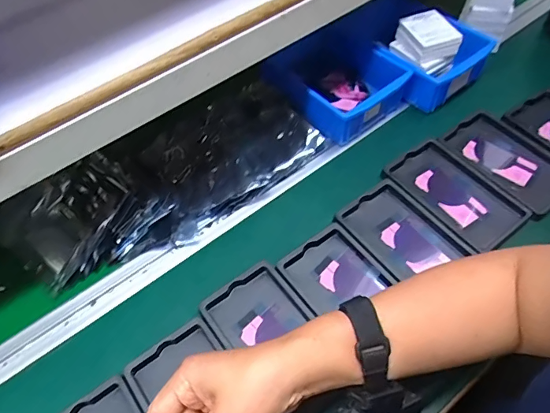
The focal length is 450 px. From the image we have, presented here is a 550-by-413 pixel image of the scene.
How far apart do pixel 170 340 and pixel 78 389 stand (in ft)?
0.379

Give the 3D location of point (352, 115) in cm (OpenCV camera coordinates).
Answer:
(10.0, -11.7, 58.1)

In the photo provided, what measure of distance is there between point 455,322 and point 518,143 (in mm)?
356

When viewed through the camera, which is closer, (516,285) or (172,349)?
(516,285)

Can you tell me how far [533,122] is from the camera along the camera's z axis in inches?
24.46

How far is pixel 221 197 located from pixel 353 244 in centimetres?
17.4

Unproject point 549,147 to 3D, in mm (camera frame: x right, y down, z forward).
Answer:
(360, -77, 593)

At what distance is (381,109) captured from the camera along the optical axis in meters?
0.628

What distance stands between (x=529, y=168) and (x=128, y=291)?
51.9 cm

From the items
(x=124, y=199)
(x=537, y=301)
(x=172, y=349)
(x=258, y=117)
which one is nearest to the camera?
(x=537, y=301)

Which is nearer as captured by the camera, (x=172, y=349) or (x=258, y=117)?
(x=172, y=349)

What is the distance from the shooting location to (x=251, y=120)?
2.019 ft

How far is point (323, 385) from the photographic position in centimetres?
34.1

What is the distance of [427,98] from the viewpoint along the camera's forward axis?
636 millimetres

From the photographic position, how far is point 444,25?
0.592 metres

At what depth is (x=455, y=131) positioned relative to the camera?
24.29 inches

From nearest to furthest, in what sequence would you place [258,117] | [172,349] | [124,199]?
[172,349] < [124,199] < [258,117]

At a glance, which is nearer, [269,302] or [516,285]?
[516,285]

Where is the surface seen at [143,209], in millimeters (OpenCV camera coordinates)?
(-153, 3, 528)

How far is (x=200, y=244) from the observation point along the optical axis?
55.0 centimetres

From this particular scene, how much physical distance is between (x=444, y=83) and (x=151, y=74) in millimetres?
404

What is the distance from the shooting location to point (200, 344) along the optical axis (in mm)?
469
